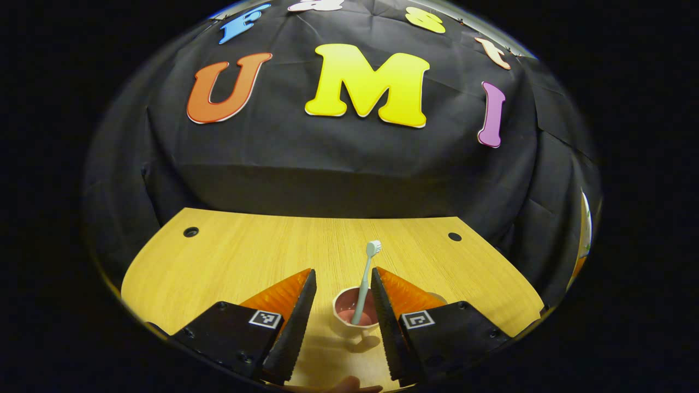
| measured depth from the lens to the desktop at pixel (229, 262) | 282 millimetres. |
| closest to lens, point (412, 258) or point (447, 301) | Point (447, 301). |
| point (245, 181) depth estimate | 414 millimetres. |
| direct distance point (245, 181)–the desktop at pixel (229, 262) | 246 millimetres. |
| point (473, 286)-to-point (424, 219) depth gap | 284 millimetres. |
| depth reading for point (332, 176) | 448 millimetres. |
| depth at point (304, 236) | 415 millimetres. |
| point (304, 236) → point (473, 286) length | 431 millimetres. |
